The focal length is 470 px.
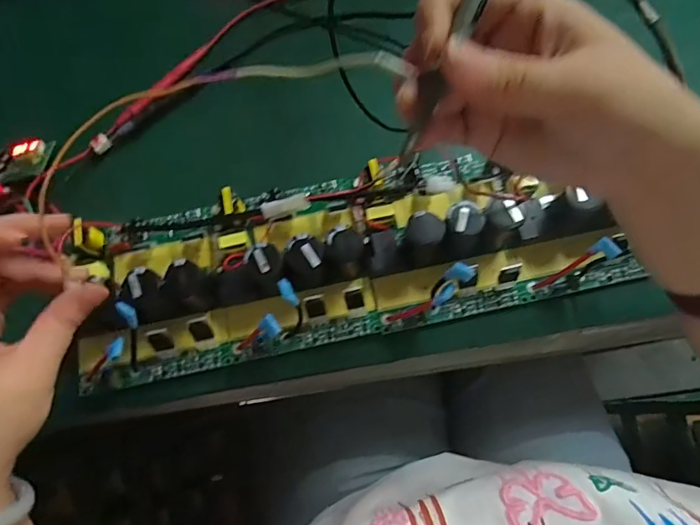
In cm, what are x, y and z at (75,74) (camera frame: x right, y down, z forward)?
(-26.3, -18.0, 44.9)

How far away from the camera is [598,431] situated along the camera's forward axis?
21.17 inches

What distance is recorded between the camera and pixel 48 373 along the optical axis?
0.805ft

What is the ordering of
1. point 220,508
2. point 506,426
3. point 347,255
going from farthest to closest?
1. point 220,508
2. point 506,426
3. point 347,255

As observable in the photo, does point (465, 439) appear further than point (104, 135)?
Yes

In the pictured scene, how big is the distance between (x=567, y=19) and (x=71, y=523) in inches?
26.50

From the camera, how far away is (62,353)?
252 millimetres

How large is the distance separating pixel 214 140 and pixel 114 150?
0.094m

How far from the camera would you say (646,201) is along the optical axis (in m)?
0.221

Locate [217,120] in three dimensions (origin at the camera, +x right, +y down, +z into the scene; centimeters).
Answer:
(-13.3, -14.3, 47.0)

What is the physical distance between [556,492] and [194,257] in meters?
0.314

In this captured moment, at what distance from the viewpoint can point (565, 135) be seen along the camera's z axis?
200 millimetres

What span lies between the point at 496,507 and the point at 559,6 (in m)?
0.246

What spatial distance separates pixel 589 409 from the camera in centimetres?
54.4

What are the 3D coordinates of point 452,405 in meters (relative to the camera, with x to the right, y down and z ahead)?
(0.124, 0.174, 0.566)

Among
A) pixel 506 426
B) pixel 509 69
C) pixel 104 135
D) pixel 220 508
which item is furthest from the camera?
pixel 220 508

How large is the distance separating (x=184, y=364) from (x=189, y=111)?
24.5 centimetres

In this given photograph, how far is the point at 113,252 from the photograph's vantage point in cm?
40.1

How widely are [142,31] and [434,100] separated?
381mm

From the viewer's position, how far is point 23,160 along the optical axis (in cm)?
41.3

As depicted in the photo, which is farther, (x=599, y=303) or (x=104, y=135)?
(x=104, y=135)

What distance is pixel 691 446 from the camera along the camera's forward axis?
69.1 centimetres
